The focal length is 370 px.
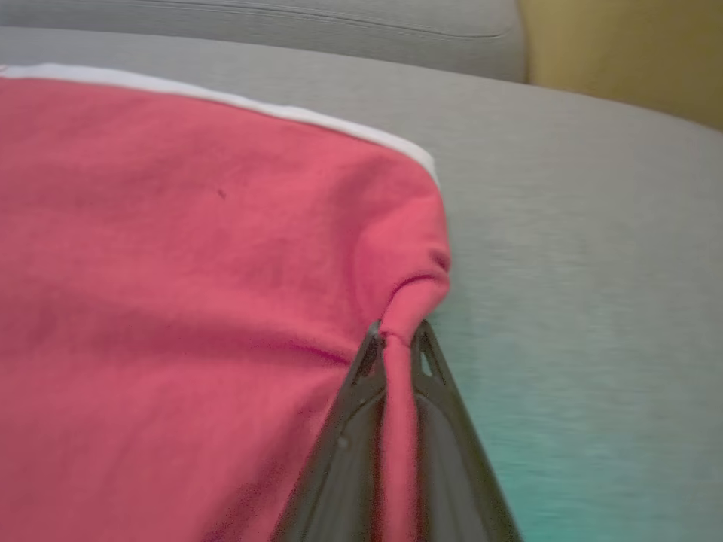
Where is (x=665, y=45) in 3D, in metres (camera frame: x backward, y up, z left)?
(-0.300, 0.192, -0.257)

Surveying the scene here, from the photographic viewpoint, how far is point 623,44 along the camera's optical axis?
31.9cm

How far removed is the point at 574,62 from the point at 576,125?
21.1 centimetres

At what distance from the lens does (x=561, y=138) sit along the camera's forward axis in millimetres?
203

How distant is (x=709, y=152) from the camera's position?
0.725ft

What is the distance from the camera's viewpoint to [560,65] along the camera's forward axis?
1.256 ft

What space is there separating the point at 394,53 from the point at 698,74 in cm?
27.1

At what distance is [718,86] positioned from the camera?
11.84 inches

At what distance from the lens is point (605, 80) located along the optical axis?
343mm

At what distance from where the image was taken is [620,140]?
212mm

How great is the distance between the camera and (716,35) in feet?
0.911

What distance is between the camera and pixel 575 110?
23.3 centimetres

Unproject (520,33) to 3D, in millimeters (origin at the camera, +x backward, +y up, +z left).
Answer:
(-388, 247, -164)

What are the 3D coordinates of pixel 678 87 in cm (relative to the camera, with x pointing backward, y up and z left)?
(-31.3, 16.5, -28.1)
